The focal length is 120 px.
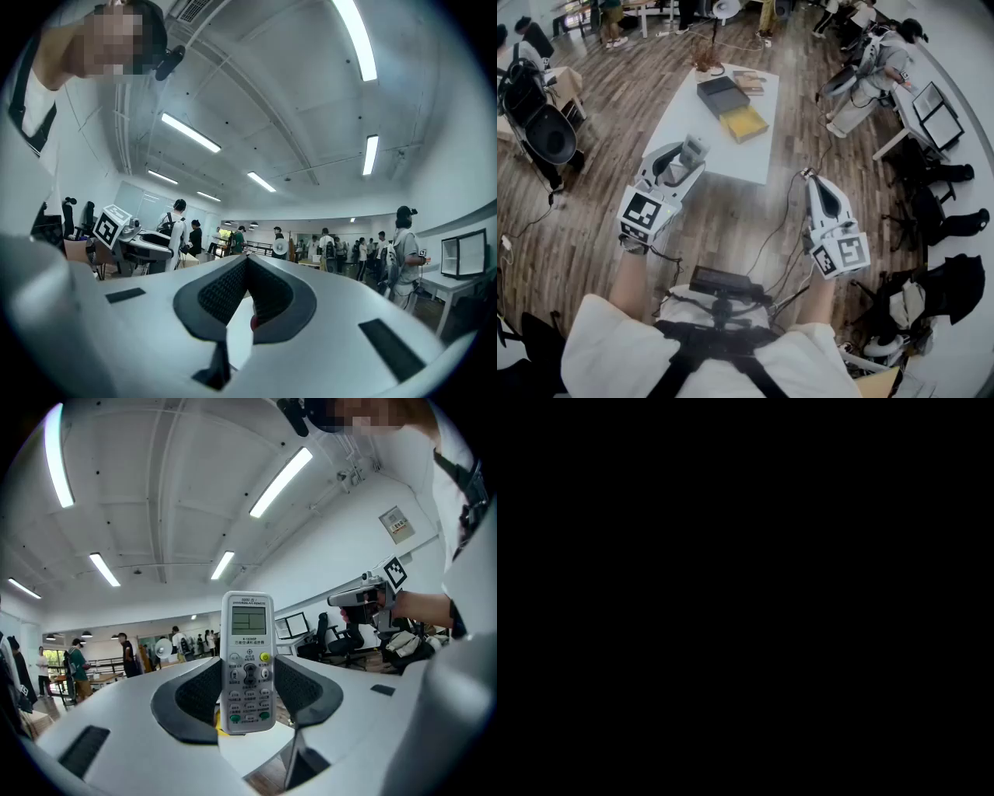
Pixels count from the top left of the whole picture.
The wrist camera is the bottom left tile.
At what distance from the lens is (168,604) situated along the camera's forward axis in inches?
132.81

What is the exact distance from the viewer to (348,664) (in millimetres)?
1428

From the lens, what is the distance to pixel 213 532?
7.937 ft

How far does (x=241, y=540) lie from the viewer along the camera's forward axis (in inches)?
105.79

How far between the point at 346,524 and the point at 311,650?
2.533 m

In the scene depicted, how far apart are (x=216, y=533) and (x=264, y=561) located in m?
1.657

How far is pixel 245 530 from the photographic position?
2439 mm

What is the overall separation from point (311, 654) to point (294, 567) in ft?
6.616

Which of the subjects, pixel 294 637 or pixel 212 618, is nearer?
pixel 294 637

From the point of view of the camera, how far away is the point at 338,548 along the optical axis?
184.1cm

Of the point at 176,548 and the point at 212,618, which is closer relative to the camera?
the point at 176,548

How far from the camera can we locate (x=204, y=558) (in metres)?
3.168

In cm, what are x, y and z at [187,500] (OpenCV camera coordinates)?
(-103.4, -169.5, 153.9)

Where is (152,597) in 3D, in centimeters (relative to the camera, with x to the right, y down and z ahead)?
(-303.9, -3.2, 315.8)

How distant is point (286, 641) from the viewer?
230.6 cm

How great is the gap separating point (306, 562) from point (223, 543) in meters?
1.993

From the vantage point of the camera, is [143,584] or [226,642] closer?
[226,642]
